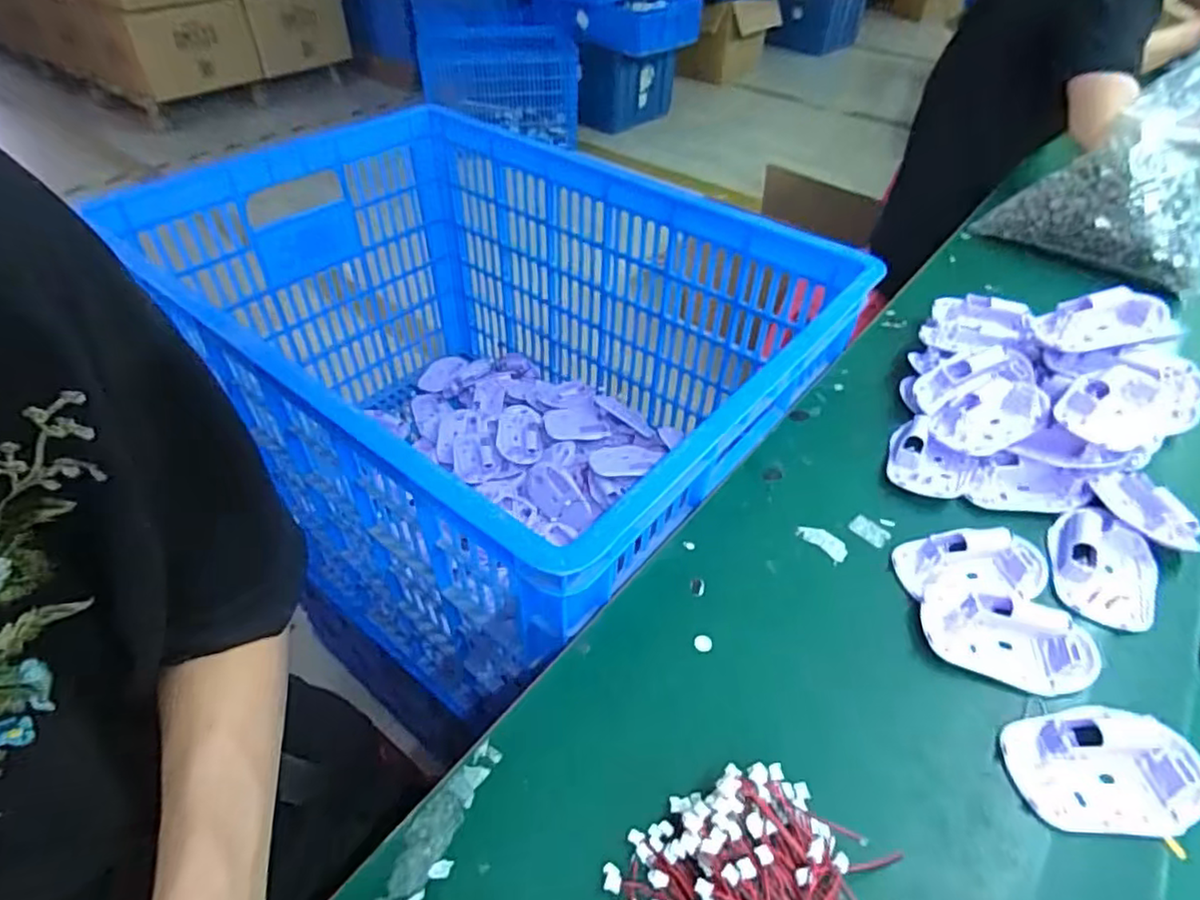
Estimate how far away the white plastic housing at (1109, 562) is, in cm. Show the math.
Opposite edges: (1102, 509), (1103, 626)
True span ≈ 7.9 cm
Apparent span = √((1103 − 1102)² + (626 − 509)²) = 117 px
Focal length ≈ 630 px
Distance = focal length × true span / apparent span = 630 × 7.9 / 117 = 42.5 cm
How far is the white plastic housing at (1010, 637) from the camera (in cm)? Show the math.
Opposite edges: (919, 609), (1101, 670)
True span ≈ 11.8 cm
Apparent span = √((1101 − 919)² + (670 − 609)²) = 192 px
Distance = focal length × true span / apparent span = 630 × 11.8 / 192 = 38.7 cm
